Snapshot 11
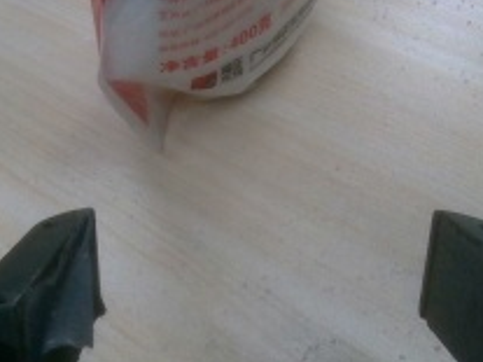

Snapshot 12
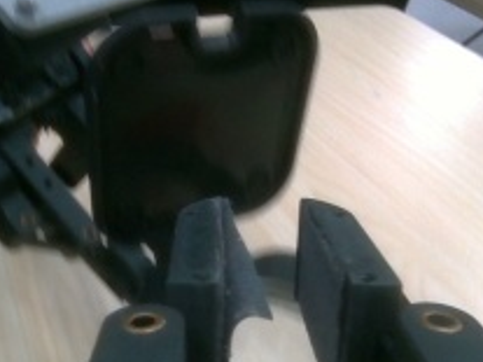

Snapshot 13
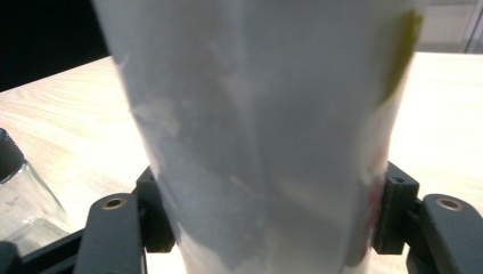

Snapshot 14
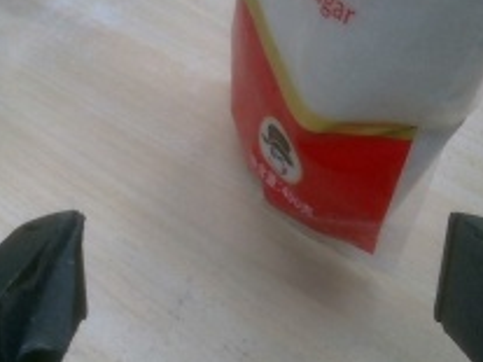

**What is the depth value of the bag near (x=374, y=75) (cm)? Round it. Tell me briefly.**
Depth: 12 centimetres.

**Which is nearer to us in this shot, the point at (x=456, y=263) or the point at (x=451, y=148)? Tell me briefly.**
Should be the point at (x=456, y=263).

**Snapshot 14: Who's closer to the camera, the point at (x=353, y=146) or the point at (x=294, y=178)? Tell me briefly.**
The point at (x=353, y=146), it seems.

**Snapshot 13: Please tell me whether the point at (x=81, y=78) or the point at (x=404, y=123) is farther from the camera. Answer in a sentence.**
The point at (x=81, y=78) lies farther out.

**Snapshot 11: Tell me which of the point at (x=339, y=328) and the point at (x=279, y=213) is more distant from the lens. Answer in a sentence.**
That's the point at (x=279, y=213).

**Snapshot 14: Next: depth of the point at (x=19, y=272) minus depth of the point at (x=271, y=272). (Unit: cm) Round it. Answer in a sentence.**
My estimate is -10 centimetres.

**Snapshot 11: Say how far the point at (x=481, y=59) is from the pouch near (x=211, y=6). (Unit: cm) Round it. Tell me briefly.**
About 11 centimetres apart.

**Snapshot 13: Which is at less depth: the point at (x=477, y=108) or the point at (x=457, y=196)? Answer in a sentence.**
That would be the point at (x=457, y=196).

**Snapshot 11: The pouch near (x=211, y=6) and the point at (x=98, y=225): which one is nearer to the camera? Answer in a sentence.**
I'd say the pouch near (x=211, y=6).

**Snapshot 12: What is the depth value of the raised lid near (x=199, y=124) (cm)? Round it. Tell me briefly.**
About 15 centimetres.

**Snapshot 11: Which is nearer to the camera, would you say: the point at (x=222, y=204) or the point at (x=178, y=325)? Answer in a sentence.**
The point at (x=178, y=325) is closer.

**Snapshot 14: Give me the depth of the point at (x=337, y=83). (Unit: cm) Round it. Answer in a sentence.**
The point at (x=337, y=83) sits about 13 centimetres away.

